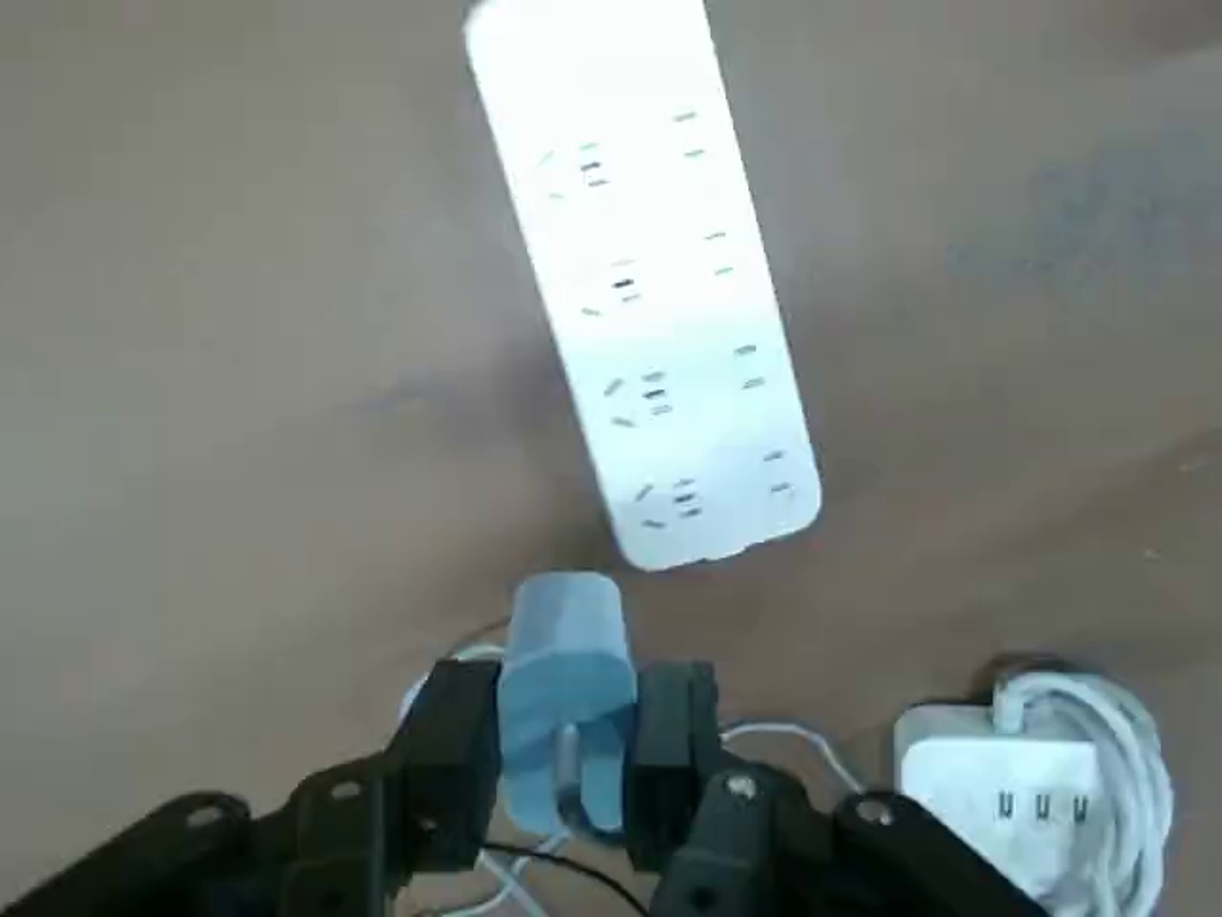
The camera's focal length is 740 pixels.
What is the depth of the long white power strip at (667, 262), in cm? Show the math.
Actual span ≈ 8.1 cm
Opposite edges: (542, 294), (761, 239)
Span in the image = √((761 - 542)² + (294 - 239)²) = 226 px
Depth = focal length · actual span / span in the image = 740 · 8.1 / 226 = 26.5 cm
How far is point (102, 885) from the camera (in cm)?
8.1
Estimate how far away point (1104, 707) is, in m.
0.29
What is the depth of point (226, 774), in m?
0.33
